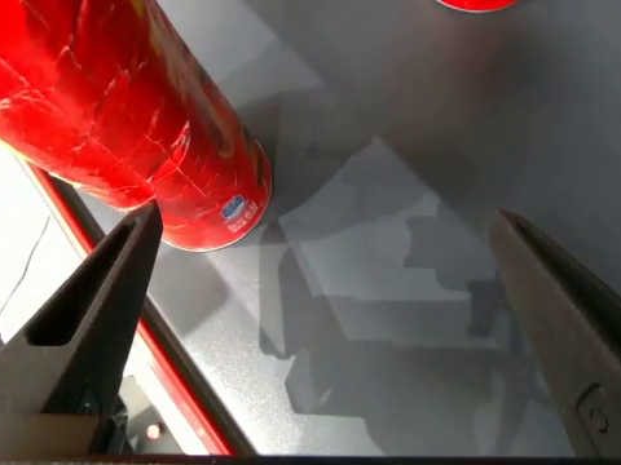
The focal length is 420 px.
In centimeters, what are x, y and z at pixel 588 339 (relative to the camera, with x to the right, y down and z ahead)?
(5.1, 2.0, 7.9)

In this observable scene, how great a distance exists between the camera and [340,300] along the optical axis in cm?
20.7

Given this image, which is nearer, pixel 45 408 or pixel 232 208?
pixel 45 408

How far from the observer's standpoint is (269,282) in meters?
0.214

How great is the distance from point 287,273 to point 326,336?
37 mm

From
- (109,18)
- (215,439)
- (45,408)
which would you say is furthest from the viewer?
(215,439)

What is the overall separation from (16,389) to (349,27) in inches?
9.57

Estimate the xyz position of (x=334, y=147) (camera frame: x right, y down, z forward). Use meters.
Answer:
(0.013, -0.046, 0.227)

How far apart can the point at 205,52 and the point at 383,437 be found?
0.759 ft

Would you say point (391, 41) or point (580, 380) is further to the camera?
point (391, 41)

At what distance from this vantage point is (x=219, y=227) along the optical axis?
198 millimetres

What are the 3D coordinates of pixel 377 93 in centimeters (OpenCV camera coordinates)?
(3.7, -7.7, 23.3)

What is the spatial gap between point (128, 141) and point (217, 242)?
0.299ft

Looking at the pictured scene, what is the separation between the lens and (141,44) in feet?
0.358

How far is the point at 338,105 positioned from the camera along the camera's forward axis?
9.21 inches

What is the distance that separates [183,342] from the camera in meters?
0.207

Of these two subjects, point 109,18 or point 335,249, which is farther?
point 335,249

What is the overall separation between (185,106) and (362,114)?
0.120 meters

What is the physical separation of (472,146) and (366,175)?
56mm

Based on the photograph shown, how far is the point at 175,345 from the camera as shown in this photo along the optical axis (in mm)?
207

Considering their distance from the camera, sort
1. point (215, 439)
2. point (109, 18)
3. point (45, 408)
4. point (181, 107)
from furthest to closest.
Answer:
point (215, 439), point (181, 107), point (109, 18), point (45, 408)

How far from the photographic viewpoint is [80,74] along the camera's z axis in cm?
9.9

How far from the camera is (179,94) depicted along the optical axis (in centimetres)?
13.1
